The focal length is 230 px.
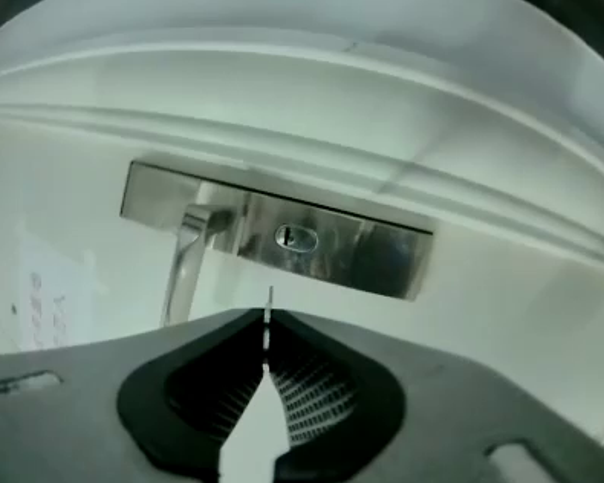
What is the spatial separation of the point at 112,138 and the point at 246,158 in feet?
0.517

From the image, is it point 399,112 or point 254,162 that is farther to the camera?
point 254,162

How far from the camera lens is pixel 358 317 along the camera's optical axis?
8.31 inches

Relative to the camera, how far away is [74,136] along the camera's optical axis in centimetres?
19.5

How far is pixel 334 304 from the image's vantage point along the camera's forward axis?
8.30 inches

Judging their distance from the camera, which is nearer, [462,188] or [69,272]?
[462,188]

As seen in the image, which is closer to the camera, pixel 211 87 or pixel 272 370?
pixel 272 370

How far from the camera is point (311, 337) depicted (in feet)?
0.282

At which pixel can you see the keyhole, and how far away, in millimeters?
(297, 237), 196 millimeters

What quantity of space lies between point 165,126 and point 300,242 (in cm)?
15.8

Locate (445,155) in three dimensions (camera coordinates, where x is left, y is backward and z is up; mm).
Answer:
(-109, -153, 59)

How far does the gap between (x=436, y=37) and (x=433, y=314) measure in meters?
0.236

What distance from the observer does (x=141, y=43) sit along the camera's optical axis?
13.0 centimetres

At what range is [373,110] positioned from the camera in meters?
0.145

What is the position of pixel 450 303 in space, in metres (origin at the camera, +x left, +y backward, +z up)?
(-0.138, -0.205, -0.061)

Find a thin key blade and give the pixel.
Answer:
[268, 312]

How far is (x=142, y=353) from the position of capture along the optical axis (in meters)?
0.061

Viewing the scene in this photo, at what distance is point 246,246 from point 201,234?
54 mm

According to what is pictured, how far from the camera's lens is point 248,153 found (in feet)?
0.563
